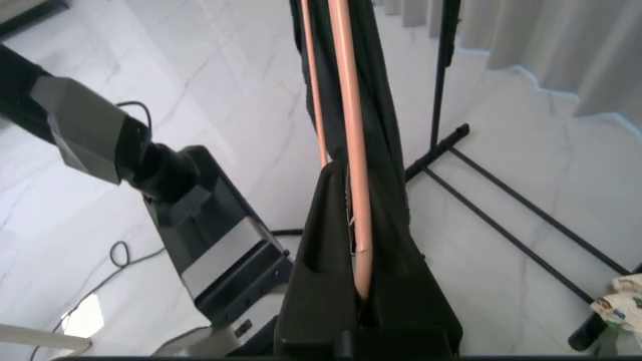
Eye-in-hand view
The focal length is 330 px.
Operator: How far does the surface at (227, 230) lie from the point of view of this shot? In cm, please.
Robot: 50.8 cm.
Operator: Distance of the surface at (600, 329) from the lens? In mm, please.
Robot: 874 mm.
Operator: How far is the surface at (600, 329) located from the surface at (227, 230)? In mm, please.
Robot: 1042 mm.
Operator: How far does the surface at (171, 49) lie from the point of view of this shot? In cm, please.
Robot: 216.3 cm.
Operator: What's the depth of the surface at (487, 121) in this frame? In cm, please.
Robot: 134.7 cm.
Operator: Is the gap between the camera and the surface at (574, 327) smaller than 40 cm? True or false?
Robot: False.
